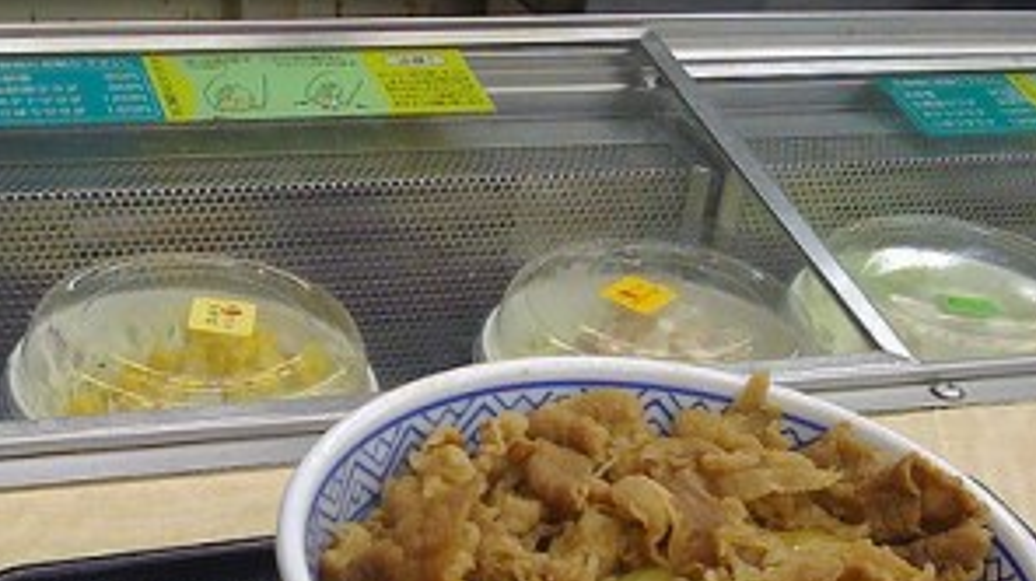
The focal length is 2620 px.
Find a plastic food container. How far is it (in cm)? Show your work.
Pixel: (183, 341)
Opposite edges: (12, 351), (358, 334)
Size in pixels = √((358 − 12)² + (351 − 334)²) = 346 px
Actual size ≈ 10.6 cm
Distance = focal length × actual size ÷ size in pixels = 2620 × 10.6 ÷ 346 = 80.3 cm
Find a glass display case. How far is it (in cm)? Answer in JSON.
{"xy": [512, 183], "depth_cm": 91.0}
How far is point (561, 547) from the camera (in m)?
0.535
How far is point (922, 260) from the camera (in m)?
0.921
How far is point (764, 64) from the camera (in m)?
0.965
